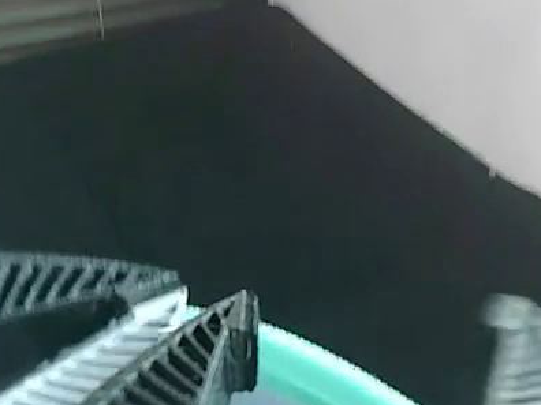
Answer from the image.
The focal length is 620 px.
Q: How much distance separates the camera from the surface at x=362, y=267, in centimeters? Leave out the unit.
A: 46.6
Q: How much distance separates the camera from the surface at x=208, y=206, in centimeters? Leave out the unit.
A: 50.9
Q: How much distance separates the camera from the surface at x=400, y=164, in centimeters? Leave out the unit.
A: 56.2
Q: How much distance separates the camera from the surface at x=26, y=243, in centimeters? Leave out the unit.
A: 47.3
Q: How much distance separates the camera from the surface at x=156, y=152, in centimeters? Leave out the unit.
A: 55.9
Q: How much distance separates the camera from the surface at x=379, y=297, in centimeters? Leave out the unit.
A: 44.4
